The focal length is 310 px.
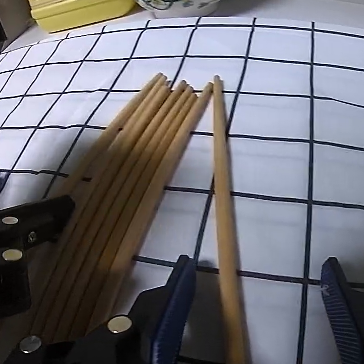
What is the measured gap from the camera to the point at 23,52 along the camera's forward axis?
0.29 meters

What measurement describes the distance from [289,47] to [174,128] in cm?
11.0

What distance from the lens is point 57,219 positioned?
145mm

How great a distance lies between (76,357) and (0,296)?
0.117 feet

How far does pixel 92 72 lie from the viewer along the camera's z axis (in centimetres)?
24.0

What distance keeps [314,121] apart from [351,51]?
0.274 ft

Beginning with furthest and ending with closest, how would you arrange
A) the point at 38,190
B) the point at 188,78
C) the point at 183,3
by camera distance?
the point at 183,3 > the point at 188,78 > the point at 38,190

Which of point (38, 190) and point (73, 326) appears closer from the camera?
point (73, 326)

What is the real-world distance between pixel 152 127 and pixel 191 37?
0.324ft

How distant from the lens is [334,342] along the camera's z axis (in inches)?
3.80

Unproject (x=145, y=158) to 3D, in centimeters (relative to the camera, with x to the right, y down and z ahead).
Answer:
(-2.0, -1.3, 16.8)

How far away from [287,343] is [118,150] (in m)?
0.13

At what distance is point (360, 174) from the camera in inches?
5.46

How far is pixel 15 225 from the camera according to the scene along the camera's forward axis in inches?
4.44

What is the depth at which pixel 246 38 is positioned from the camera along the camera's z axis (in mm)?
218

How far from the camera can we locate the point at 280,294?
0.372 ft

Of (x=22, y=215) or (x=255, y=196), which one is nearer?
(x=22, y=215)

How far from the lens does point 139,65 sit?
231mm

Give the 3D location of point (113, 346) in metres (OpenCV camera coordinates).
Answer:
(-0.019, 0.039, 0.068)

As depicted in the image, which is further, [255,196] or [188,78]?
[188,78]

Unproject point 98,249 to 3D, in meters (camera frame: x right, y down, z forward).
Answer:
(-0.040, 0.030, 0.140)

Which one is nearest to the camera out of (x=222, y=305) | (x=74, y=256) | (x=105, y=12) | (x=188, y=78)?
(x=222, y=305)

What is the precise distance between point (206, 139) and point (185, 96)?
0.04 m
